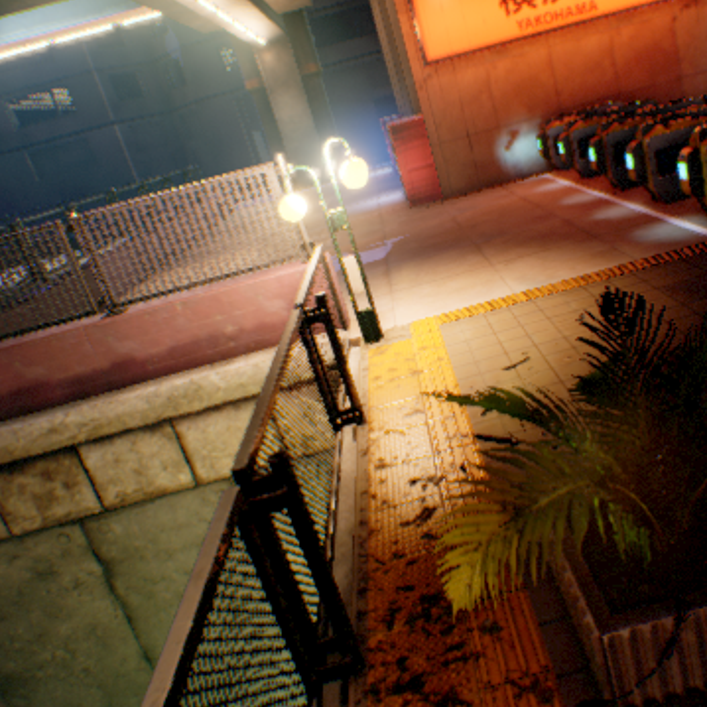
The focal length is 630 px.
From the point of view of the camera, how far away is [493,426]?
188 inches

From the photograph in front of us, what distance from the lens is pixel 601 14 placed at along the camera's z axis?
13.2 m

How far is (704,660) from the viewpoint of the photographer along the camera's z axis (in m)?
2.38

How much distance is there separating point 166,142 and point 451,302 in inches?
1471

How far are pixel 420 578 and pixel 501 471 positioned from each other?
134 centimetres

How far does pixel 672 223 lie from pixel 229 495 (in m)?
7.60

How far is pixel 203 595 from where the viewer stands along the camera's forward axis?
219 centimetres

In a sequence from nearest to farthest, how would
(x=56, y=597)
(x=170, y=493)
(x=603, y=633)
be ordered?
(x=603, y=633) < (x=170, y=493) < (x=56, y=597)

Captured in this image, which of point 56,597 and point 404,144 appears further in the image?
point 404,144

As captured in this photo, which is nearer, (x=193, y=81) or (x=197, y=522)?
(x=197, y=522)

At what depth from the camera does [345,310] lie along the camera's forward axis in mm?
8113

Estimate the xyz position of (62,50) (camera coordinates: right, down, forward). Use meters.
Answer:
(-16.29, -17.36, 36.67)

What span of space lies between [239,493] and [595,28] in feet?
48.5

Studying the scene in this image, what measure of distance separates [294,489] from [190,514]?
6343 mm

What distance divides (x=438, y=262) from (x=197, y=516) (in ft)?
16.2

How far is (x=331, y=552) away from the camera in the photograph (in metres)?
4.02

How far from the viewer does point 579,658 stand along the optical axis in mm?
2798

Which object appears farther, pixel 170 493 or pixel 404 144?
pixel 404 144

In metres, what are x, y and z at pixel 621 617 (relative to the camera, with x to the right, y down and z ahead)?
(1.02, 0.99, 2.36)

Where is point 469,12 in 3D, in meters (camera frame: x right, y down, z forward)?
(2.63, -7.66, 13.30)

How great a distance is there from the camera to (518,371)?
5481 mm

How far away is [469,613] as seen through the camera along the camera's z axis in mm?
3221

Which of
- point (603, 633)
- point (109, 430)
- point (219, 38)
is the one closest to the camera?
point (603, 633)
